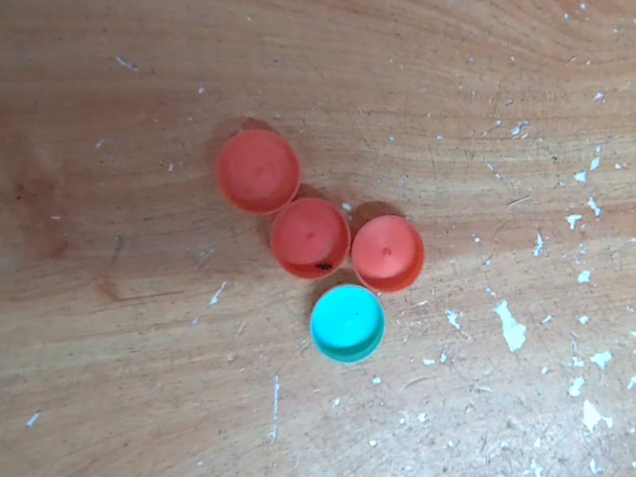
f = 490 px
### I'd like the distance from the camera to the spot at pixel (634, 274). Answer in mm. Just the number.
186

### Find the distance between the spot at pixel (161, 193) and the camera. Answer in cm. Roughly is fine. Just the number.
18

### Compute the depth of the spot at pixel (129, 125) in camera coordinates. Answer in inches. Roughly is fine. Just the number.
7

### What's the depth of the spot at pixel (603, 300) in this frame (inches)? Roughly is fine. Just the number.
7

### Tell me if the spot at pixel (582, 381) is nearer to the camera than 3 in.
no

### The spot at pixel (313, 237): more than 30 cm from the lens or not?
no

